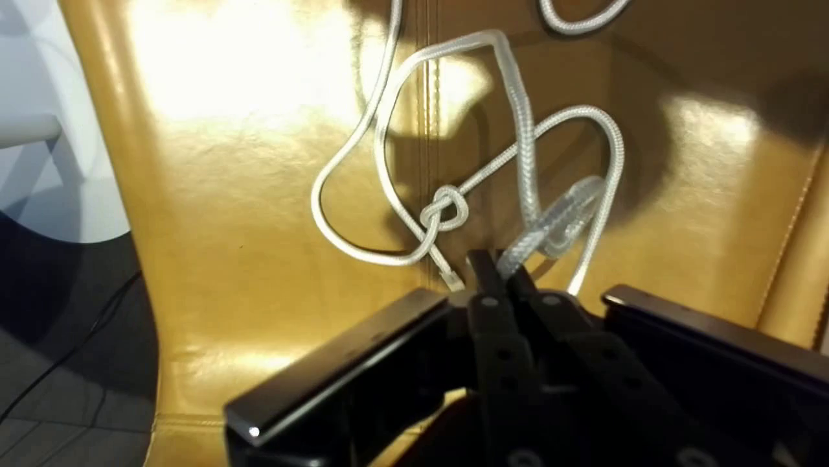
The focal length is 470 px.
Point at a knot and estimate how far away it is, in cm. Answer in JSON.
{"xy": [447, 196], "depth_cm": 29.4}
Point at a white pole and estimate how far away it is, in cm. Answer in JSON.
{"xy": [24, 128], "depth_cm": 102.4}
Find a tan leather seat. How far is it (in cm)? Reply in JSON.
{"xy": [231, 82], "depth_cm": 29.1}
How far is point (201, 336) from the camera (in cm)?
35.8
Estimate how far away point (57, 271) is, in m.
1.258
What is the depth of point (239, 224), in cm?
32.5
